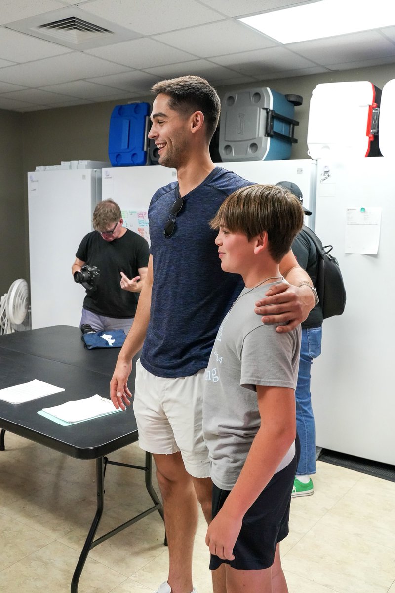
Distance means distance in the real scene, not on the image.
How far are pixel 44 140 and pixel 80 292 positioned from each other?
2176 millimetres

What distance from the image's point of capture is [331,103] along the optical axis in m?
3.20

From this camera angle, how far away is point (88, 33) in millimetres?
3229

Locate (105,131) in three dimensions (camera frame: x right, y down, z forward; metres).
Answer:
(-0.89, -1.61, 5.25)

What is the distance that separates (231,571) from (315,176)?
8.37 feet

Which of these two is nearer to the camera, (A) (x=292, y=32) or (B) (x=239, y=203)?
(B) (x=239, y=203)

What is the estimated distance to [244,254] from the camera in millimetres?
1194

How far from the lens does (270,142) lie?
3.63m

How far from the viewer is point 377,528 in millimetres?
2502

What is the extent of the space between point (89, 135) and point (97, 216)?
238cm

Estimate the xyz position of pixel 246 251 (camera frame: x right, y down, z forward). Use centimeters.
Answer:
(11, -10, 119)

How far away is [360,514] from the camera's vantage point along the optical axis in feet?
8.62

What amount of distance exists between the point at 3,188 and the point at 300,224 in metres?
5.29

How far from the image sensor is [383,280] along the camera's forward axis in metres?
3.04

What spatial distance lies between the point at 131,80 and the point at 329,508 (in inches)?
134

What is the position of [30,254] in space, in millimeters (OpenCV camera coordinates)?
(-1522, -380, 4914)

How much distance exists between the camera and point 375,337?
10.1 feet

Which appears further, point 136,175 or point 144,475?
point 136,175

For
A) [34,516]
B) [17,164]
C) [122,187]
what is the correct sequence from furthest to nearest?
[17,164] → [122,187] → [34,516]

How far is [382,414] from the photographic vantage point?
10.1 ft

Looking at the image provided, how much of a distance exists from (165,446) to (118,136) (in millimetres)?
3227

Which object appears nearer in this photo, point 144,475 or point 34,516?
point 34,516

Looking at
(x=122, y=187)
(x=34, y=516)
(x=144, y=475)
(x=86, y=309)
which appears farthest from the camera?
(x=122, y=187)
